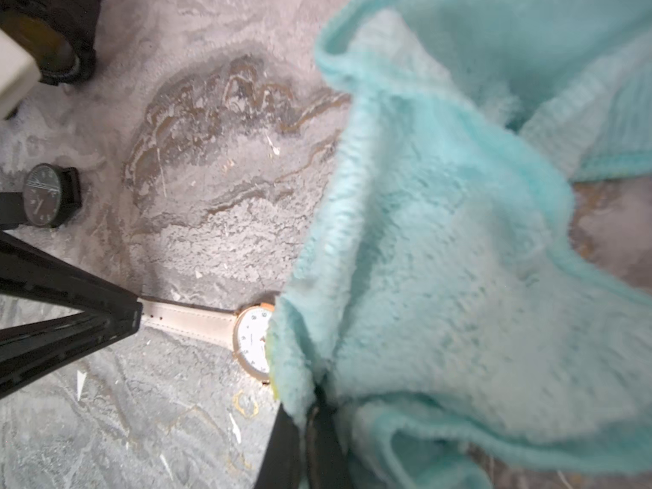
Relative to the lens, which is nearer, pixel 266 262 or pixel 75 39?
pixel 266 262

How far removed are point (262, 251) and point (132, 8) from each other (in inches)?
6.49

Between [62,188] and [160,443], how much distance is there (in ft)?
0.527

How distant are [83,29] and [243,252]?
0.162 metres

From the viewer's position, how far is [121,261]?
166mm

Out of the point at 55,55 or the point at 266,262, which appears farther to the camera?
the point at 55,55

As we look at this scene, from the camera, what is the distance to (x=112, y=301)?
12.9cm

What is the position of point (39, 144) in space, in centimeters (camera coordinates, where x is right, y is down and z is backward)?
(-21.8, -7.1, -20.1)

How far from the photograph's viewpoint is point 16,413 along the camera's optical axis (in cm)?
21.0

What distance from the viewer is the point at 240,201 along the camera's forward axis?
13.5 centimetres

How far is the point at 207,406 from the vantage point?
141 mm

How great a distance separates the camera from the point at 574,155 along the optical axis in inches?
3.35

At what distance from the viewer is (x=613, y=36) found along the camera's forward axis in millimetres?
78

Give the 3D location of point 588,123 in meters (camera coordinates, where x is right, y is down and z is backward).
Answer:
(0.070, -0.030, -0.083)

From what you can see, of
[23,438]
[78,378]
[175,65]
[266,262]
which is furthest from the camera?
[23,438]

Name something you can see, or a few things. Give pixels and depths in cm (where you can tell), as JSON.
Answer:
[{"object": "teal cloth", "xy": [444, 257]}, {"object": "black watch", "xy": [43, 194], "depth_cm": 17.8}]

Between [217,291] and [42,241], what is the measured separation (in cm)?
17.0

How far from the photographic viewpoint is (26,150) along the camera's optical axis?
0.208 metres
